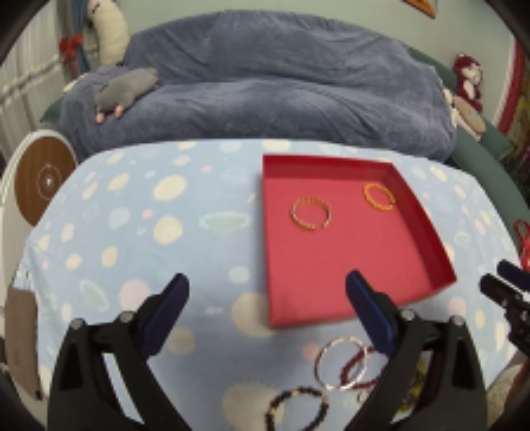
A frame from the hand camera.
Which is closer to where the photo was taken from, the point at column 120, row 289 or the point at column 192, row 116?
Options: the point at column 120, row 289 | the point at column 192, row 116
the point at column 120, row 289
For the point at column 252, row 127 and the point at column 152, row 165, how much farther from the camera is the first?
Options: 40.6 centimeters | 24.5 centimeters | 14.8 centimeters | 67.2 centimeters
40.6 centimeters
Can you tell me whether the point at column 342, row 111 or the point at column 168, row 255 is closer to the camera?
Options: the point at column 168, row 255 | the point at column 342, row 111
the point at column 168, row 255
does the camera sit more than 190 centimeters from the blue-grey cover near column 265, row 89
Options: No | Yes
No
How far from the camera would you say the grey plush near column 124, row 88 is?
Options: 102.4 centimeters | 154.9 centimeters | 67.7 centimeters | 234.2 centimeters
67.7 centimeters
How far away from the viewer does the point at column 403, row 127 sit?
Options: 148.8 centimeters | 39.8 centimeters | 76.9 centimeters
76.9 centimeters
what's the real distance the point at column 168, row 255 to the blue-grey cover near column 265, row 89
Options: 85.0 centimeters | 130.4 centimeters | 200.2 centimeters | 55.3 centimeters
85.0 centimeters
